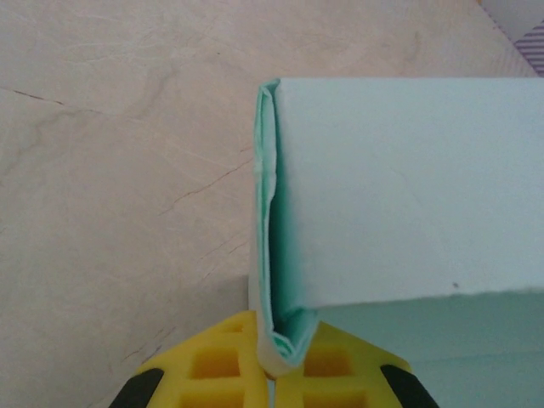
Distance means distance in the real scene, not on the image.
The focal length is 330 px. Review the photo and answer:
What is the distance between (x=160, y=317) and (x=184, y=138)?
83 millimetres

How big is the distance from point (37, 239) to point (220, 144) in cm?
8.9

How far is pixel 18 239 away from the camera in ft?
0.37

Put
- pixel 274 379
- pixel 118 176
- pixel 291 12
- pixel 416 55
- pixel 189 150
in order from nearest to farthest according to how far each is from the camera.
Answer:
pixel 274 379
pixel 118 176
pixel 189 150
pixel 291 12
pixel 416 55

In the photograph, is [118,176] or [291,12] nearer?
[118,176]

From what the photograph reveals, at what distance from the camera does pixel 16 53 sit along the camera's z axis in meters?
0.14

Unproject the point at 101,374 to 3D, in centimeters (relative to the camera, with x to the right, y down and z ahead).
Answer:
(-5.4, 5.5, 10.8)

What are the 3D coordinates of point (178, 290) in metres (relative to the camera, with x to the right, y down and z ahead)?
(-0.035, 0.033, 0.129)

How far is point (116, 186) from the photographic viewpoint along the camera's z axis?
0.447 feet

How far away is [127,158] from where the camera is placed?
0.14 m

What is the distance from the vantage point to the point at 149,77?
168 millimetres

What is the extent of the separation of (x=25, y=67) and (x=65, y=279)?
3.73 inches

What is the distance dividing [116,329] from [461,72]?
391 millimetres

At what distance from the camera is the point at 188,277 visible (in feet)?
0.44

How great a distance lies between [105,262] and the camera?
12.2cm

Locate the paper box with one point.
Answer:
[399, 187]

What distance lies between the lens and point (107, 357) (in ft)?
0.36

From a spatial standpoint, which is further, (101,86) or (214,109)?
(214,109)
